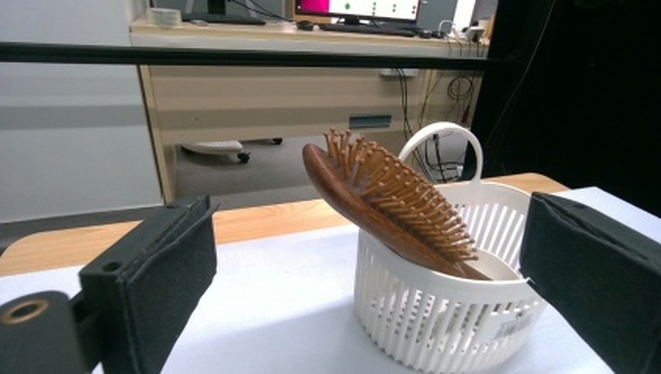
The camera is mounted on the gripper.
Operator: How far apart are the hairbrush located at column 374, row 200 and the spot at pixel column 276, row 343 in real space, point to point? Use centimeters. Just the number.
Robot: 15.6
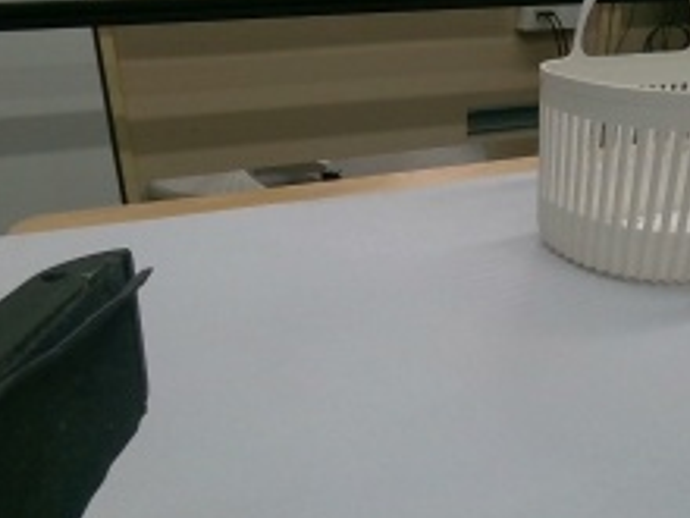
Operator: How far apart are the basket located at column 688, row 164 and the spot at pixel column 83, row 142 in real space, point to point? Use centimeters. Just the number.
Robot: 129.6
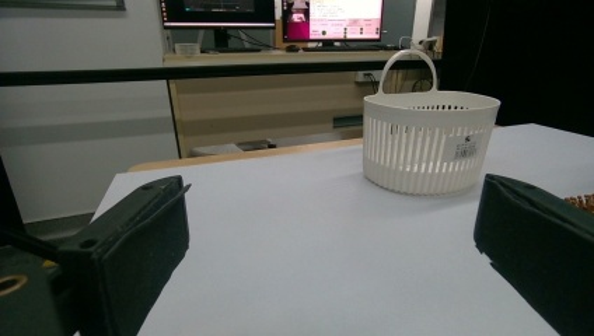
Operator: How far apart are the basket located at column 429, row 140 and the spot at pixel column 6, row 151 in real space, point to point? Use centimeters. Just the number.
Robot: 158.1
